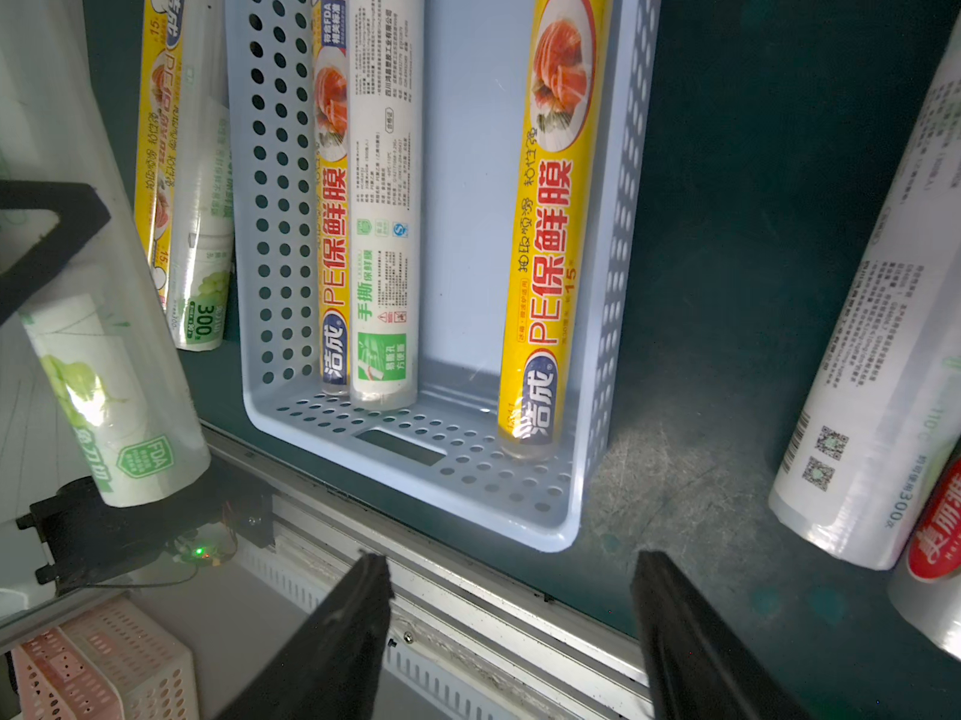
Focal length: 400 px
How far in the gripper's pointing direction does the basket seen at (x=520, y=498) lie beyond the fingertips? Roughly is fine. 9cm.
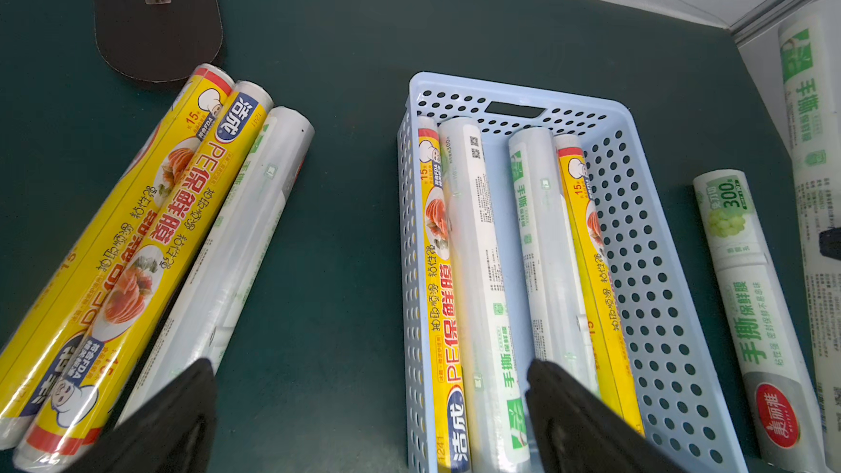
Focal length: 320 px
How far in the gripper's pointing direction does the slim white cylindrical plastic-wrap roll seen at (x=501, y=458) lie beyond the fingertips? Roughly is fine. 7cm.
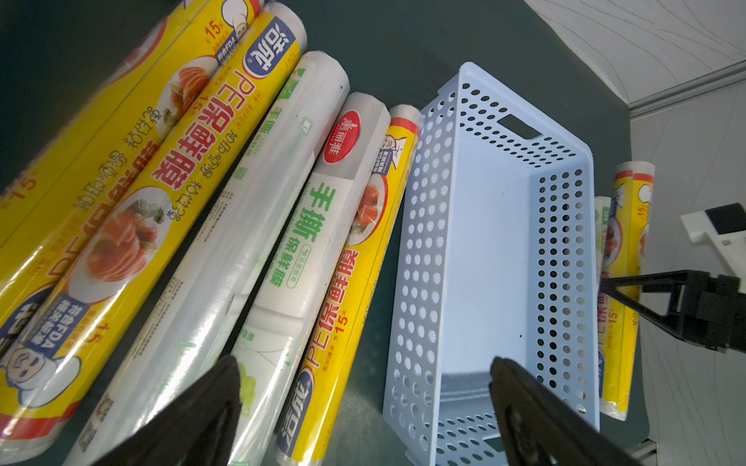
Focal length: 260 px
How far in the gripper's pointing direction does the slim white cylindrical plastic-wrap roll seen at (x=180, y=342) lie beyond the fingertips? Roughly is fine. 5cm.
